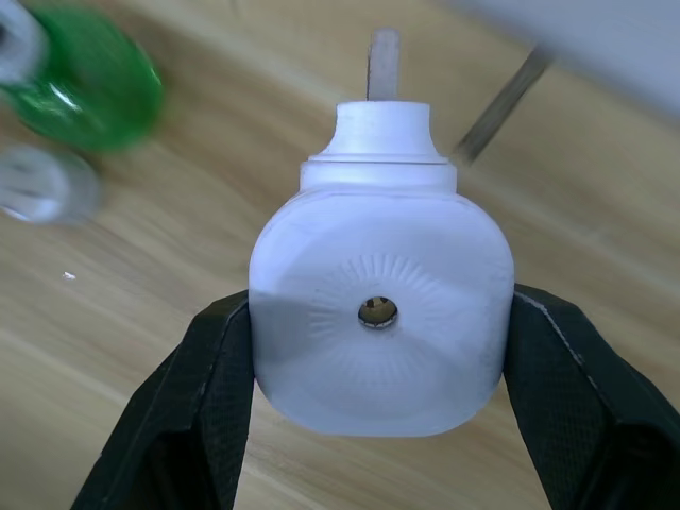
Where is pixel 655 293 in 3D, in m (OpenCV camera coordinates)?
(0.109, 0.013, 0.142)

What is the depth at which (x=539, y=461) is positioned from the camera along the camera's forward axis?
75 mm

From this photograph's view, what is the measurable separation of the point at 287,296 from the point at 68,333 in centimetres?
12.4

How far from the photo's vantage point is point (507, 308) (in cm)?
8.7

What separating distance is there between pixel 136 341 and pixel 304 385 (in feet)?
0.33

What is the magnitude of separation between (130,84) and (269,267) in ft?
0.29

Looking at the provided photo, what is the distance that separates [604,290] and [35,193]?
19.5cm

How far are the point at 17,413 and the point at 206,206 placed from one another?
11.7 cm

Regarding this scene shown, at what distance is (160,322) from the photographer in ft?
0.52

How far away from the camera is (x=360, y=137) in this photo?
0.08 meters

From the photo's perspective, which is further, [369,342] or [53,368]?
[53,368]

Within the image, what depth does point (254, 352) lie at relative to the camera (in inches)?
3.62

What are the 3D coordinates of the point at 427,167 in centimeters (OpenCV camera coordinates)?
(1.8, -1.8, 8.5)

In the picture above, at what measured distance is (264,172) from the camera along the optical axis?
0.15 meters

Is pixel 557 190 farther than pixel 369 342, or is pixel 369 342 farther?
pixel 557 190

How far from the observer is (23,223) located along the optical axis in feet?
0.51

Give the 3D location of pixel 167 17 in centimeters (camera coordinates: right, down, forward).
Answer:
(-6.1, -8.4, 14.4)

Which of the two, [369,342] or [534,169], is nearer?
[369,342]

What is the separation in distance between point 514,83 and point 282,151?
8.2cm

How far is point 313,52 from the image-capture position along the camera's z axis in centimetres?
14.3

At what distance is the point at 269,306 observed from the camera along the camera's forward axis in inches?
3.41
